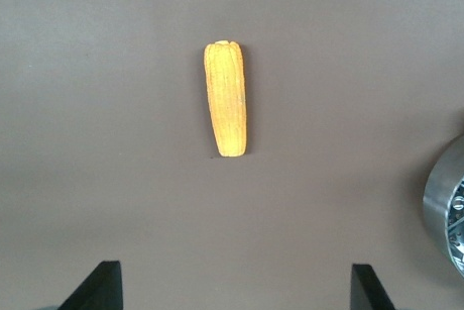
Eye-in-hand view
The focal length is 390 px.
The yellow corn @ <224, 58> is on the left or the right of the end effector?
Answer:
left
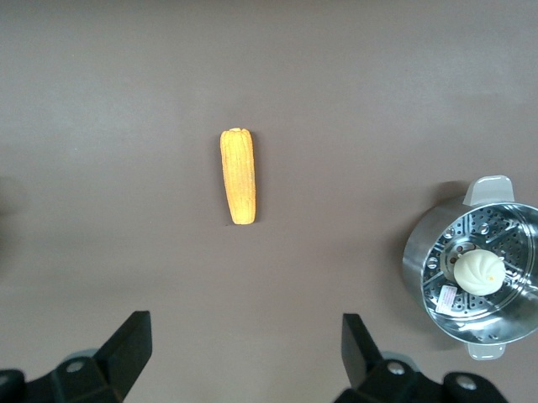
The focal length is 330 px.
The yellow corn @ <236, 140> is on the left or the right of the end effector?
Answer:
left
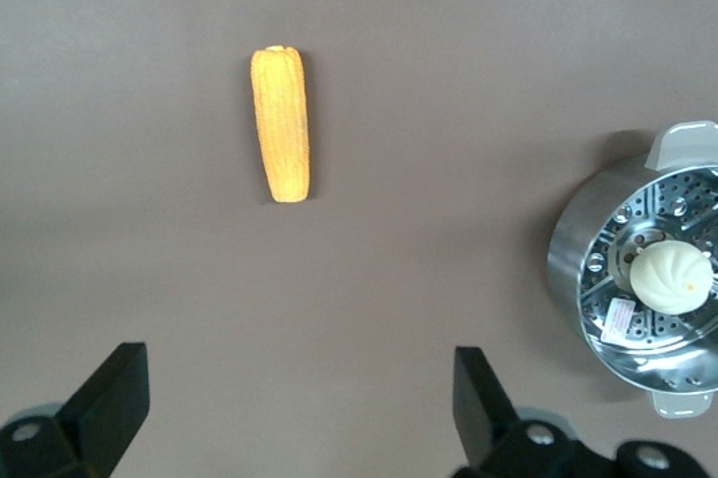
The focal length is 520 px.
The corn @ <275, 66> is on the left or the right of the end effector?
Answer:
left
